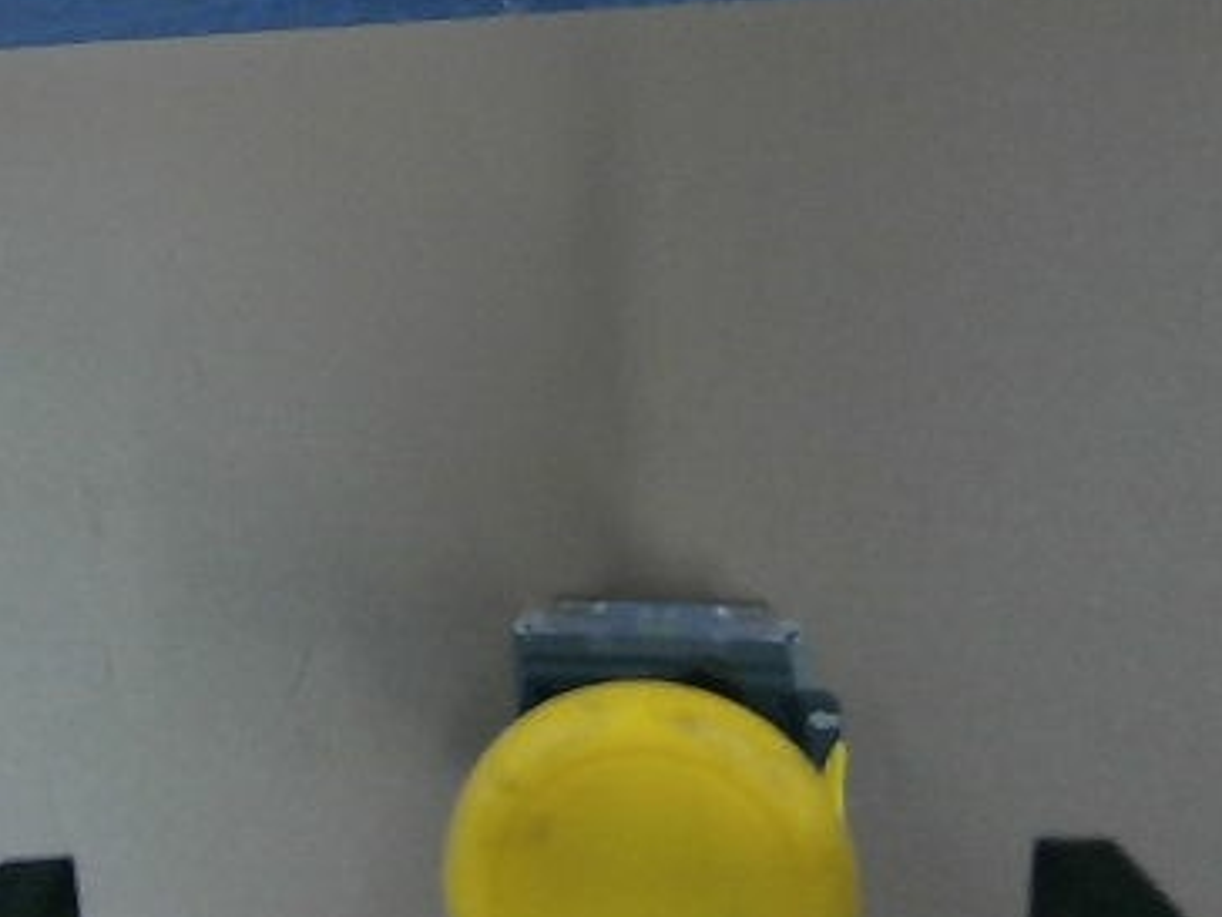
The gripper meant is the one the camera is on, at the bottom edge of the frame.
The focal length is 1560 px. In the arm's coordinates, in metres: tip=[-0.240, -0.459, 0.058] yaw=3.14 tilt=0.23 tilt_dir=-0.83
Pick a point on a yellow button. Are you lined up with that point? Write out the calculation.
Yellow button: pixel (649, 824)
Where the gripper would land: (565, 835)
Error right in the image ≈ 0.010 m
Error up in the image ≈ 0.001 m
Image right, in the arm's axes = (cos(yaw), sin(yaw)) = (cos(3.14), sin(3.14)) = (-1.000, 0.002)
Image up, in the arm's axes = (-sin(yaw), cos(yaw)) = (-0.002, -1.000)
Move = error right * image right + error up * image up = 0.010 * (-1.000, 0.002) + 0.001 * (-0.002, -1.000) = (-0.010, -0.001) m
New position = tip + move = (-0.240, -0.459) + (-0.010, -0.001) = (-0.250, -0.460) m
Length of the move = sqrt((-0.010)^2 + (-0.001)^2) = 0.010 m
Lined up (within 0.02 m)? 0.010 < 0.02, so yes
